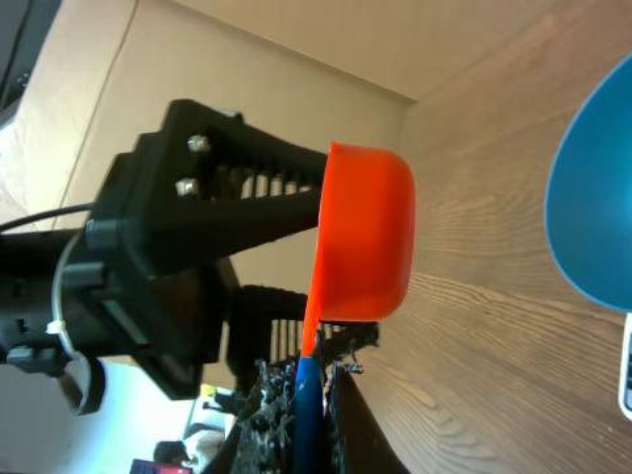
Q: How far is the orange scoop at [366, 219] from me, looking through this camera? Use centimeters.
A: 11.2 cm
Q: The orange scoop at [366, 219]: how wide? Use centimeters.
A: 2.7 cm
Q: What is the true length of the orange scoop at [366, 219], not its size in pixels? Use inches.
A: 1.9 in
